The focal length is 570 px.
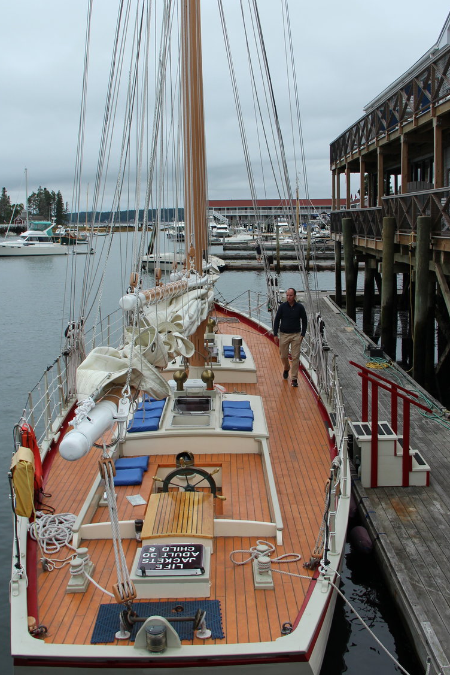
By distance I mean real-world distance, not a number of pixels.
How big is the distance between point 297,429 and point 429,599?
122 inches

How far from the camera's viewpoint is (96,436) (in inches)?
188

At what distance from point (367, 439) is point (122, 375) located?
4.28 metres

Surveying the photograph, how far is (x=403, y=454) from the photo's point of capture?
328 inches

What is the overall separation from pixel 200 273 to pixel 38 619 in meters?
6.53

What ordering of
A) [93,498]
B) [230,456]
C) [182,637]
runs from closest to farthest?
[182,637] → [93,498] → [230,456]

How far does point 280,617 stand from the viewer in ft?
15.9

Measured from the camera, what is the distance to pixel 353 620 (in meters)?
7.30

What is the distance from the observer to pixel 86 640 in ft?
14.8

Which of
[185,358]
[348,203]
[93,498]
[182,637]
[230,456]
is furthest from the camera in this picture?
[348,203]

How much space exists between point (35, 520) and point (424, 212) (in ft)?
36.5

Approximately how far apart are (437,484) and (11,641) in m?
6.18

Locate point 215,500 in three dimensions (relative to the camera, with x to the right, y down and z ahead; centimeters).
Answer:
(-10, 176, 632)

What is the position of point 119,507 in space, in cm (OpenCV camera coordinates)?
(-116, 186, 636)

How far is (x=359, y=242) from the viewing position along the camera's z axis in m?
21.1

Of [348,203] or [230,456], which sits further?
[348,203]

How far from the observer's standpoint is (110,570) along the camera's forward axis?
5.45 metres

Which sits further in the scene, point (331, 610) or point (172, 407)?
point (172, 407)

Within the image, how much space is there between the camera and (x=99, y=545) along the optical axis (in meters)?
5.85

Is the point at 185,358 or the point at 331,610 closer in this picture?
the point at 331,610

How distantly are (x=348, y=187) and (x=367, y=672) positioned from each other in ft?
76.6

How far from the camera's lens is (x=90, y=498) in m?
6.27

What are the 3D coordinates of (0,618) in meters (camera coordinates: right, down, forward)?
(-2.84, 3.55, 7.42)
